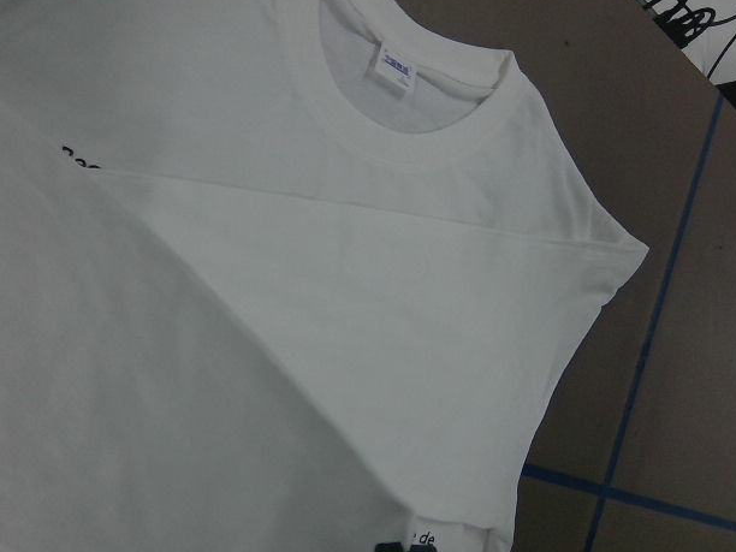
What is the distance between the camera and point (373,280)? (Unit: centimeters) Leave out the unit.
36.1

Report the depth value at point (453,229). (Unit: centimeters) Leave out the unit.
39.3

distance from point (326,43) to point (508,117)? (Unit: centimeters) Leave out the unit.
15.2

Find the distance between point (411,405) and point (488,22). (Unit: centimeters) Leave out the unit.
27.6

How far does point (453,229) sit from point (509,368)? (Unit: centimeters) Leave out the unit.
11.6

